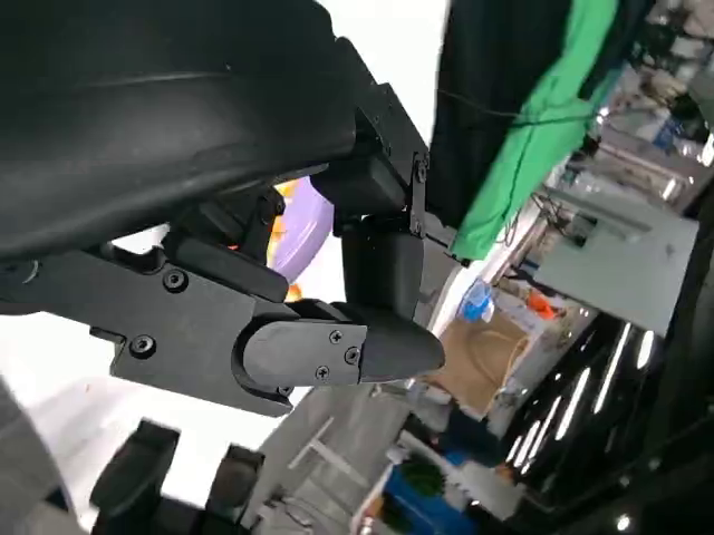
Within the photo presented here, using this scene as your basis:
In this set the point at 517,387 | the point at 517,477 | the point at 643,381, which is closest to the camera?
the point at 643,381

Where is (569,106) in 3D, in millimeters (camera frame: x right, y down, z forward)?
(425, -337, 897)

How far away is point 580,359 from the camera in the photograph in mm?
5620

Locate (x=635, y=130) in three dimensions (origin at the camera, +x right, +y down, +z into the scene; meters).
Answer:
(3.825, -1.954, 6.109)

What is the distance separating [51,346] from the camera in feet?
0.876

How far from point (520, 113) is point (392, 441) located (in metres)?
6.190

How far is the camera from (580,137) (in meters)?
1.305

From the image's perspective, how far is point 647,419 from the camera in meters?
4.268

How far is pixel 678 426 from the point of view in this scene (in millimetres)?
3773

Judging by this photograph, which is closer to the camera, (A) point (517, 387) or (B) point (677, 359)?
(B) point (677, 359)

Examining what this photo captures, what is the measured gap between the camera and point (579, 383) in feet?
17.296

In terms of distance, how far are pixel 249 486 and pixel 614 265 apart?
125.5cm

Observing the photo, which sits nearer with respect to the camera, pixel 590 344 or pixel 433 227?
pixel 433 227

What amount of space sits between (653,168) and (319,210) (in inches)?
271.97

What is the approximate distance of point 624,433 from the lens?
14.550 ft

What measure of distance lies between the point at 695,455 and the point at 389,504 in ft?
11.085

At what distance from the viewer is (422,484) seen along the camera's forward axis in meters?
5.340

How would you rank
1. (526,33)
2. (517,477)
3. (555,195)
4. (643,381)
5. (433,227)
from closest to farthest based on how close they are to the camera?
(526,33) → (433,227) → (555,195) → (643,381) → (517,477)

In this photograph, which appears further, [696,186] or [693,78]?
[696,186]

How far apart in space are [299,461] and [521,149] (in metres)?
3.412

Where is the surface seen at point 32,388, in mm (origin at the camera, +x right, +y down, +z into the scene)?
(-205, 75, 270)

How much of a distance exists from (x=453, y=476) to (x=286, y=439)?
10.359 feet

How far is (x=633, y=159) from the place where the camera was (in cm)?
603.1
